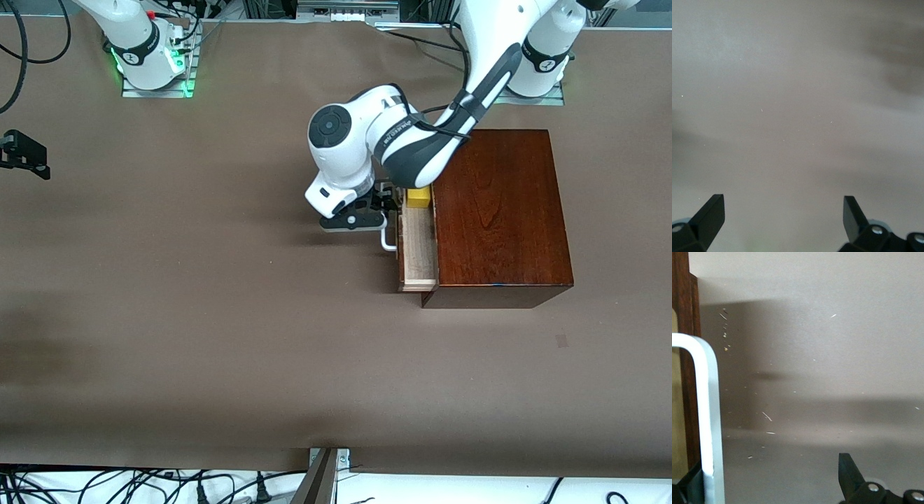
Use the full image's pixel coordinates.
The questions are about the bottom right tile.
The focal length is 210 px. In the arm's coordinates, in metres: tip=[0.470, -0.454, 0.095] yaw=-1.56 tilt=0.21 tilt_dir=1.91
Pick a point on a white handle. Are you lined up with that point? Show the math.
White handle: at (707, 412)
Going straight down, the gripper lands at: (799, 418)
Gap right in the picture: about -0.028 m
Gap up in the picture: about 0.052 m
Picture right, in the arm's axes = (cos(yaw), sin(yaw)) = (cos(-1.56), sin(-1.56)) = (0.011, -1.000)
Picture up, in the arm's axes = (-sin(yaw), cos(yaw)) = (1.000, 0.011)
Move = gap right * picture right + gap up * picture up = -0.028 * (0.011, -1.000) + 0.052 * (1.000, 0.011) = (0.052, 0.029) m
New position = tip + move = (0.470, -0.454) + (0.052, 0.029) = (0.522, -0.425) m
Length of the move = sqrt(0.052^2 + 0.029^2) = 0.060 m
Lined up (within 0.02 m)? 0.060 >= 0.02, so no
